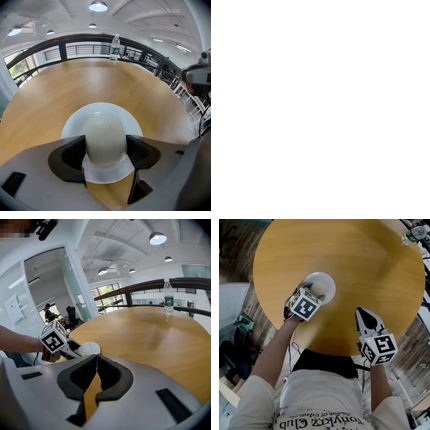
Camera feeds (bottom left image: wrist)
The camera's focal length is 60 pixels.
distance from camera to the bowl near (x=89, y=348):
27.8 centimetres
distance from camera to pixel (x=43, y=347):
15.1 centimetres
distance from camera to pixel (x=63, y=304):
327.3 centimetres
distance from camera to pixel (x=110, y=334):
37.4 centimetres
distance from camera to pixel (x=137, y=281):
490.9 centimetres
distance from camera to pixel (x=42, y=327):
77.5 centimetres
